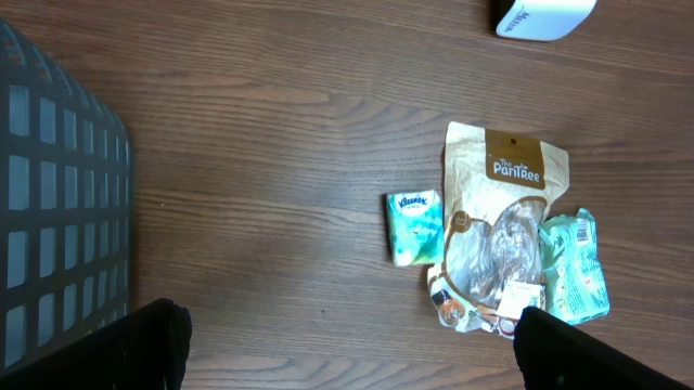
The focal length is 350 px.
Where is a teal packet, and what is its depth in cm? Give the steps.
Location: (577, 290)
Opposite edges: (562, 215), (580, 322)
Size in the image = √((580 - 562)² + (322 - 215)²) = 109 px
Real size ≈ 11.8 cm
Distance from the camera = focal length · real size / size in the image = 350 · 11.8 / 109 = 37.9 cm
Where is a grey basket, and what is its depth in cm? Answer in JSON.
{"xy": [66, 151], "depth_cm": 20.3}
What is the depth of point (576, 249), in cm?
39.7
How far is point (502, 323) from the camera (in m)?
0.373
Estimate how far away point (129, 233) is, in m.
0.327
